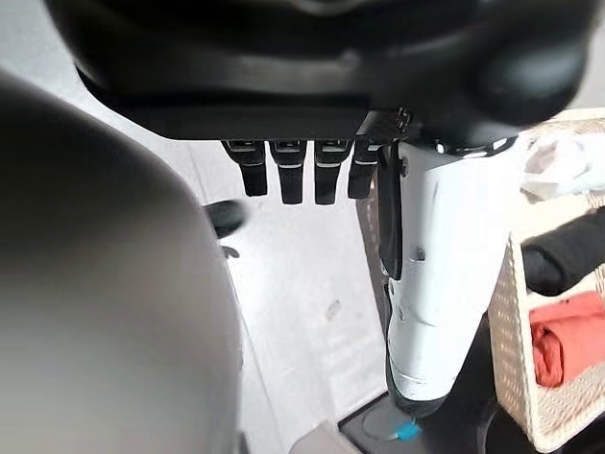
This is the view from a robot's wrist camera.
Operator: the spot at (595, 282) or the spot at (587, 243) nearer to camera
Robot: the spot at (587, 243)
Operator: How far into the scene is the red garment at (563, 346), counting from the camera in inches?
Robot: 18.1 inches
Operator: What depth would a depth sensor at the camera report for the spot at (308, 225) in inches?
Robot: 27.8 inches
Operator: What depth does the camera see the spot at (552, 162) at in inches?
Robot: 17.6 inches
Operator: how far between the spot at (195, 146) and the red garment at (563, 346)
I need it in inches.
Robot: 28.5 inches
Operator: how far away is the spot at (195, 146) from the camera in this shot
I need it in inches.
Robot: 25.4 inches
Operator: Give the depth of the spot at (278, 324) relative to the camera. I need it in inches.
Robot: 26.1 inches
